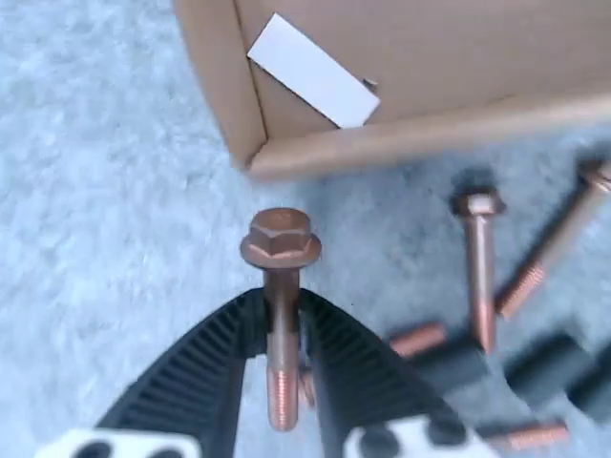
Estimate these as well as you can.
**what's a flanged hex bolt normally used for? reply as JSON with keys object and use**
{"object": "flanged hex bolt", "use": "clamping parts together, with the flange spreading the load under the head"}

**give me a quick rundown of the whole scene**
A gripper with black fingers is holding a copper-coloured flanged bolt upright, head at the top of the view. Beyond it is part of a cardboard box with a white strip inside, and more copper-coloured bolts and some dark cylindrical pieces lie to the right. Everything sits on a mottled grey-blue surface.

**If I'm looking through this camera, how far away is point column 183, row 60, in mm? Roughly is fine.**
165 mm

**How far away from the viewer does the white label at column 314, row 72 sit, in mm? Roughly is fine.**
162 mm

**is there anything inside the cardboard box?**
Yes, there's a white rectangular strip in it.

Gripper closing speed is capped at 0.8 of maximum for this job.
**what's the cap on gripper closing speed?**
It's capped at 0.8 of maximum.

